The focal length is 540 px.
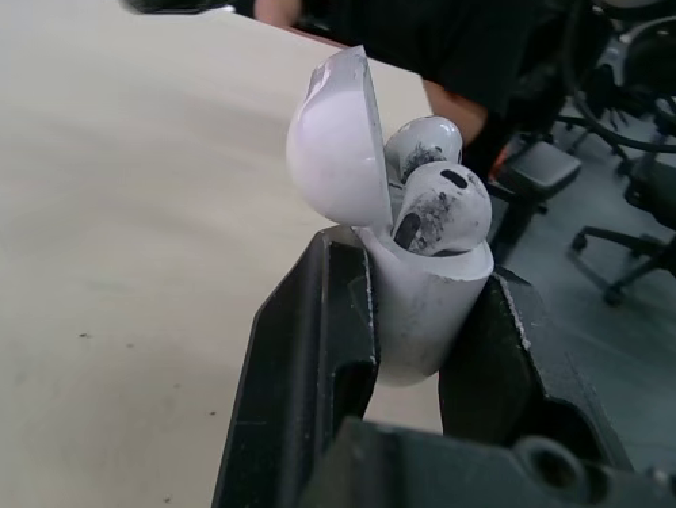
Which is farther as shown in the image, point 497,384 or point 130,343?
point 130,343

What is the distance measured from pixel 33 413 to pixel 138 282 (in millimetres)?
70

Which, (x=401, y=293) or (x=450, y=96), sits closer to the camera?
(x=401, y=293)

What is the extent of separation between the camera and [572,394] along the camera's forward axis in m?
0.06

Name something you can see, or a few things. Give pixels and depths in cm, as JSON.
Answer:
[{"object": "case", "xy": [417, 312], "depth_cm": 7.3}]

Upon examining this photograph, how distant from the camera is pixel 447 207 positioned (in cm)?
7.2

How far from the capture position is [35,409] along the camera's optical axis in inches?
6.93

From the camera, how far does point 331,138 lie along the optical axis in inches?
2.69

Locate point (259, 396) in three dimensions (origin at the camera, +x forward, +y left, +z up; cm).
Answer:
(6.2, 0.9, -1.6)

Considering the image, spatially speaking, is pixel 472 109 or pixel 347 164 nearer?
pixel 347 164

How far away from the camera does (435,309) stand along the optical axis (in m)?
0.07

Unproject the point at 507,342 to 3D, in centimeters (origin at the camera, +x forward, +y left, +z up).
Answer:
(6.8, -2.2, -1.1)

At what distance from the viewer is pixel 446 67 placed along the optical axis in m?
0.85

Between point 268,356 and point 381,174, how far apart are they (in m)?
0.03

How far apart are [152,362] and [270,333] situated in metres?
0.14

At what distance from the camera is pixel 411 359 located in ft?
0.26

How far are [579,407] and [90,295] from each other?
0.21 m

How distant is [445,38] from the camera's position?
847 millimetres
